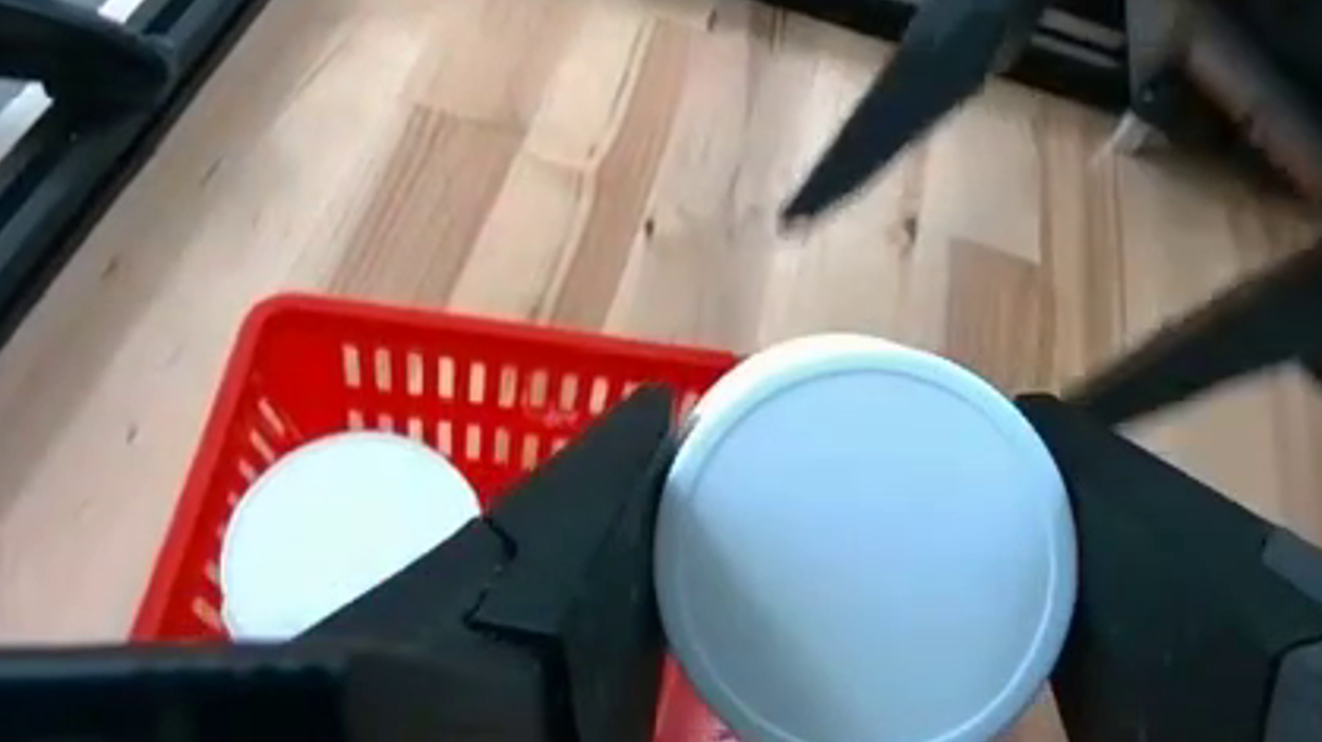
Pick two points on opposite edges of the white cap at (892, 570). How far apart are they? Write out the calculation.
True span ~ 3.5 cm
Endpoints: (660, 508), (1069, 617)
Span in pixels = sqrt((1069 - 660)**2 + (617 - 508)**2) = 423 px
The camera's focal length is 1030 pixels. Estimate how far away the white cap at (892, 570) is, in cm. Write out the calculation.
Depth = focal length * true span / span in pixels = 1030 * 3.5 / 423 = 8.5 cm
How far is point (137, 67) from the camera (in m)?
0.28
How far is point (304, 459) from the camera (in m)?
0.19
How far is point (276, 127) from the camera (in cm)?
31.2
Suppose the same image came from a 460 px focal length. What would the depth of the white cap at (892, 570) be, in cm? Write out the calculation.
Depth = focal length * true span / span in pixels = 460 * 3.5 / 423 = 3.8 cm
